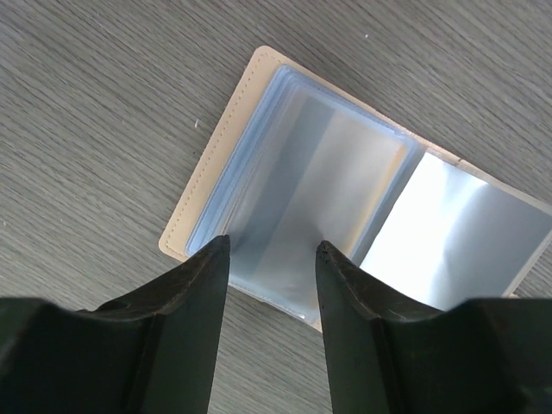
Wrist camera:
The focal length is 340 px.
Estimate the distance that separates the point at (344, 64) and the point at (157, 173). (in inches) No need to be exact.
4 inches.

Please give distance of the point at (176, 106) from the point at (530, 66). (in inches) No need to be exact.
6 inches.

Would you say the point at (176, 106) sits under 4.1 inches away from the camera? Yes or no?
No.

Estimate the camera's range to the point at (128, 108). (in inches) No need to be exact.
6 inches.

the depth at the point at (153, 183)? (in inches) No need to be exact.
6 inches.

